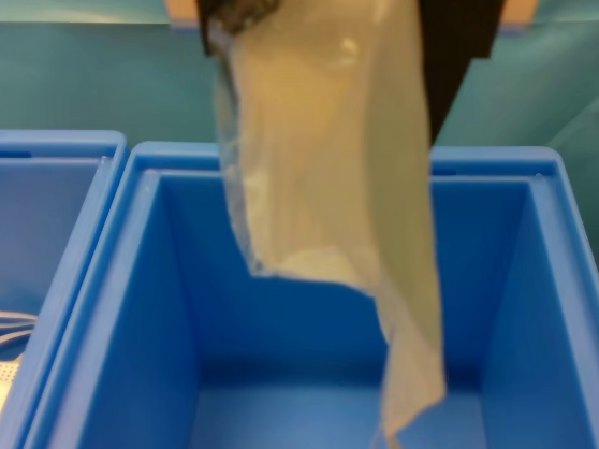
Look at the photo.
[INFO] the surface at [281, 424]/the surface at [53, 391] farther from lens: surface at [281, 424]
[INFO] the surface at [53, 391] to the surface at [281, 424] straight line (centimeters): 14
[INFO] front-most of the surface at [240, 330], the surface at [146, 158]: surface at [146, 158]
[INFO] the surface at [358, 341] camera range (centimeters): 30
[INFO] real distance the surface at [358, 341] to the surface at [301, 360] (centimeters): 3
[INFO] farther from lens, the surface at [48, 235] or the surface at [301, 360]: surface at [301, 360]
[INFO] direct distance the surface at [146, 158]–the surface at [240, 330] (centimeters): 10
